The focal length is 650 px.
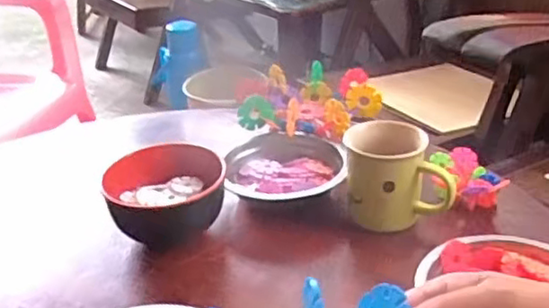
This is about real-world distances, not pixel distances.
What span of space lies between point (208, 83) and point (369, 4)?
435mm

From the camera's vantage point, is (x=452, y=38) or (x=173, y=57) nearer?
(x=452, y=38)

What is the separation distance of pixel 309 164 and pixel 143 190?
0.591ft

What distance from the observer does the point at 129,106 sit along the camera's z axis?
80.73 inches

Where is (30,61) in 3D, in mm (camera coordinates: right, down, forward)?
(-880, -334, 2321)

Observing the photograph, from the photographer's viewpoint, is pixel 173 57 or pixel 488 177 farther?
pixel 173 57

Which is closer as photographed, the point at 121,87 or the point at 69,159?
the point at 69,159

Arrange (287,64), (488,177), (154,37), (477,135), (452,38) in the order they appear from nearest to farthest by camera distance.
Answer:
(488,177)
(452,38)
(477,135)
(287,64)
(154,37)

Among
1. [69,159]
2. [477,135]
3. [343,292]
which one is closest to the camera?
[343,292]

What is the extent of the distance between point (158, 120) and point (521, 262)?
516 millimetres

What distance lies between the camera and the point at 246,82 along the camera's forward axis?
5.227 ft

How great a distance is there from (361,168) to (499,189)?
0.15 metres

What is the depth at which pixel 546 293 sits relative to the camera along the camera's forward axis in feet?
1.06

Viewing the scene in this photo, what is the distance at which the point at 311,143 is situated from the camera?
73.6cm

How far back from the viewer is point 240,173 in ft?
2.31

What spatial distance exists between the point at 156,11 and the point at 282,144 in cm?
124.5

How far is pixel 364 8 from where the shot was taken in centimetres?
149.1

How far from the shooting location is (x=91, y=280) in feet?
1.93

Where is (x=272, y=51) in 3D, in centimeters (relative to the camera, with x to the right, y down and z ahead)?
(-0.6, -31.8, 200.8)

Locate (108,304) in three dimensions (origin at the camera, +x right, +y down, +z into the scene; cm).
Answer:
(-14.4, 13.0, 55.9)

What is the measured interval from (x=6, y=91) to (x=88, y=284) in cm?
88.4

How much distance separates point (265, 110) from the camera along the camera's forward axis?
77.1cm

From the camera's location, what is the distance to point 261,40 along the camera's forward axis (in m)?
1.96
